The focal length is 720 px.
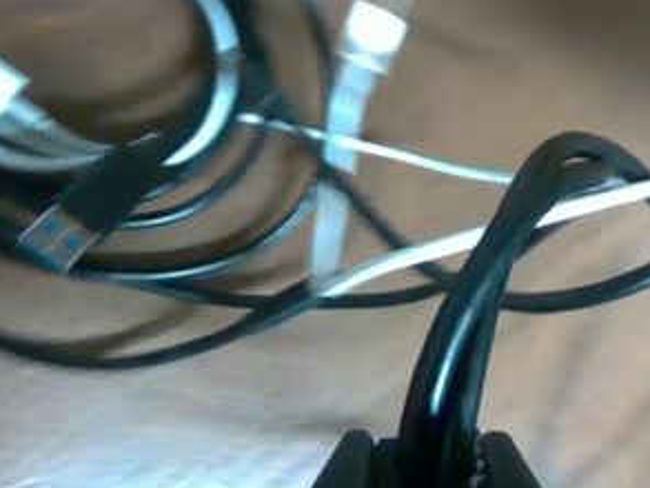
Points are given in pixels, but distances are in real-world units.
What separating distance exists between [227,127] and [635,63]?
0.193m

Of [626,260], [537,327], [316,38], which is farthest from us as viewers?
[626,260]

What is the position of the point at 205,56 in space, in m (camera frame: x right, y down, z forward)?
(-0.038, -0.061, 0.239)

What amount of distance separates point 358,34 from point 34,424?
162mm

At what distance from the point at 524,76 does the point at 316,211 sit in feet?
0.359

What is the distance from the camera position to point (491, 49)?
0.281m

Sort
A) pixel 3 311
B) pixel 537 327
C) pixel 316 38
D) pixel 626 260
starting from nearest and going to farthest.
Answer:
pixel 3 311, pixel 316 38, pixel 537 327, pixel 626 260

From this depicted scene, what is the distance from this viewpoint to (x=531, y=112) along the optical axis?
0.285 meters

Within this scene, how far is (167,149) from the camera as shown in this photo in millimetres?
226

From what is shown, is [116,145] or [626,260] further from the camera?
[626,260]

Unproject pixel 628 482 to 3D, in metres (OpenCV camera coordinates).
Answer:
(0.125, 0.098, 0.283)

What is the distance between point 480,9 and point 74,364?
0.195 metres

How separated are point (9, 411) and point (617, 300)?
0.735 ft

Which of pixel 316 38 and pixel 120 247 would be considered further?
pixel 316 38

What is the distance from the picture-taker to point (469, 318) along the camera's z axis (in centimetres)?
8.7

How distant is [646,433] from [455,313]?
0.805 ft

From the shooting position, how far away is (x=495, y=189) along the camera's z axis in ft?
0.900

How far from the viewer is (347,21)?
0.259 m

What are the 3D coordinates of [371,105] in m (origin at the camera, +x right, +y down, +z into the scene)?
(0.018, -0.050, 0.259)

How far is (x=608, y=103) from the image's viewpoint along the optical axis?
0.302 meters

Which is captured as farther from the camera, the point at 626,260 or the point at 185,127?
the point at 626,260

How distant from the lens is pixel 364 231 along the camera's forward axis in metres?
0.252

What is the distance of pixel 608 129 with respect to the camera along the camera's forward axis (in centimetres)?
30.0
